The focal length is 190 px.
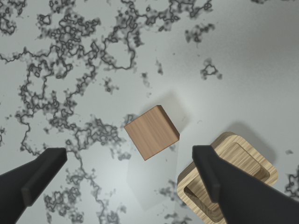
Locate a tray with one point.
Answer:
(234, 156)

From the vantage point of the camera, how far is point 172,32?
232 mm

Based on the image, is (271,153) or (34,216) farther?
(34,216)

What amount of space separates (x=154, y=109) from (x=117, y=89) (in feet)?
0.238

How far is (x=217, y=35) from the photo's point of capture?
0.224 meters

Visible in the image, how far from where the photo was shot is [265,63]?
0.709 ft

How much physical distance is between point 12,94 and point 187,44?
0.247 meters

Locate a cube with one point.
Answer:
[152,132]

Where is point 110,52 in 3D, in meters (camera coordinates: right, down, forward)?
(-0.050, -0.076, 0.246)

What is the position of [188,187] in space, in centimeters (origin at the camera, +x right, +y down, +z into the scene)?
(4.7, 9.1, 23.2)

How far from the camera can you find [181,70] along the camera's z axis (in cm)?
23.2

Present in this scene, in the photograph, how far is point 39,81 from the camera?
264mm

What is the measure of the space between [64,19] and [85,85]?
0.091 meters

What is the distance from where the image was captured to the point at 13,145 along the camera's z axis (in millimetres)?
274

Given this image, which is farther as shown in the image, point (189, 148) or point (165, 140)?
point (189, 148)

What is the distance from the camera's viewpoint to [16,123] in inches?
10.73

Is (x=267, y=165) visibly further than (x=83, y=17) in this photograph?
No

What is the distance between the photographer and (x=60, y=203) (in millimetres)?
265

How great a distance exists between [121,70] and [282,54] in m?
0.184
